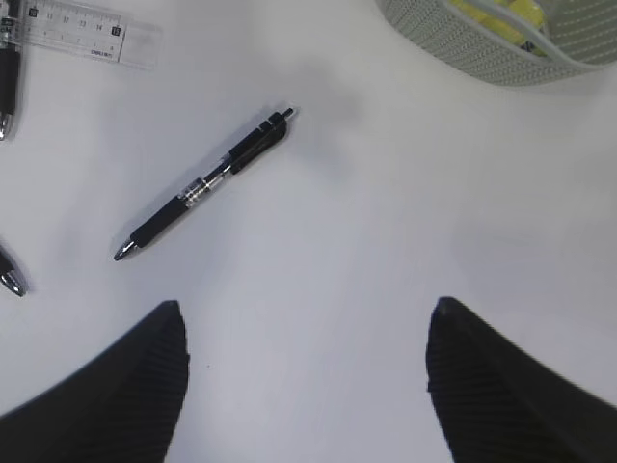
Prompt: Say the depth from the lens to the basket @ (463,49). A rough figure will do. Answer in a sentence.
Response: It's about 30 cm away.

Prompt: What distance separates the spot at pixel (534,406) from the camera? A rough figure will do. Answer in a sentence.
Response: It's 7 cm away.

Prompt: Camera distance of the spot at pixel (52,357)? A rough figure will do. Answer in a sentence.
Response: The depth is 30 cm.

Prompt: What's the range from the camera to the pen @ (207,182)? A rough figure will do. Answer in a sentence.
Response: It's 30 cm away.

